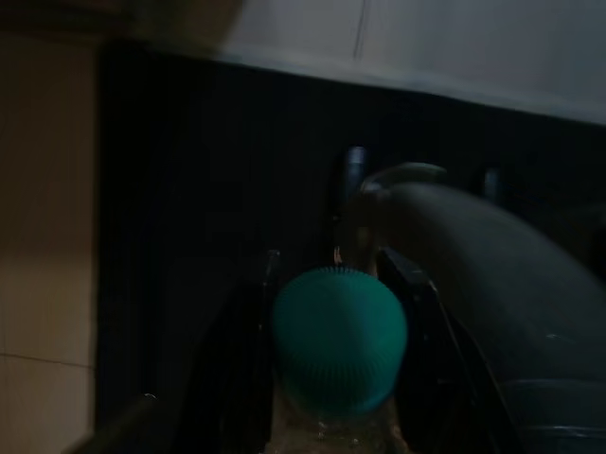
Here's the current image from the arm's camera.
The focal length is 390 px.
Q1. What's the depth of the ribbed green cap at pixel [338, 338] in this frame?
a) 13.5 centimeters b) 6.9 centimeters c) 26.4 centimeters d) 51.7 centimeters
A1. b

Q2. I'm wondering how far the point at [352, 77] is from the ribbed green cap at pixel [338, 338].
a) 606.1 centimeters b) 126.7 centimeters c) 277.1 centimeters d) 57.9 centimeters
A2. d

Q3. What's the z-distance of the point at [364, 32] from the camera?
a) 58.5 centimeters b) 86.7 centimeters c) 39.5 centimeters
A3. a

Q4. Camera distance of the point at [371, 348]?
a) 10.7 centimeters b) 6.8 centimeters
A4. b

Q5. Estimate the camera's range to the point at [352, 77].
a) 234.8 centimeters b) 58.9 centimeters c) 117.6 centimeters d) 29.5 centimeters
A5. b

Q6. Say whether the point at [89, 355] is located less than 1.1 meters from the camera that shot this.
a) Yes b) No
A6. a

